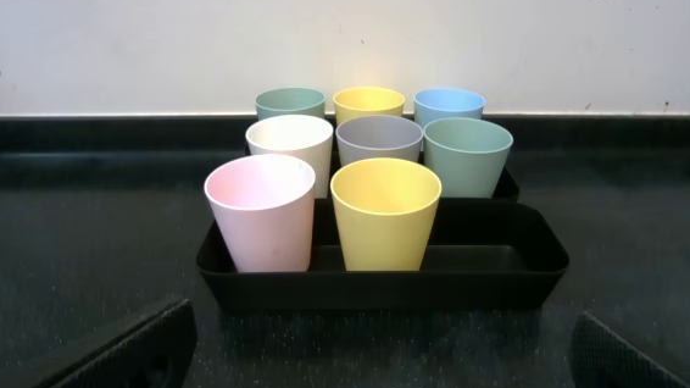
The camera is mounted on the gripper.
<question>How wide should I open the fingers to get around the yellow cup at column 385, row 188? Measure in centimeters.</question>
<answer>6.3 cm.</answer>
<question>What's the range from the camera to the black tray at column 496, row 258? Measure in centimeters.</question>
<answer>33.9 cm.</answer>
<question>Tell me the distance from the viewpoint to the pink cup at column 261, row 186. Measure in centimeters.</question>
<answer>30.6 cm.</answer>
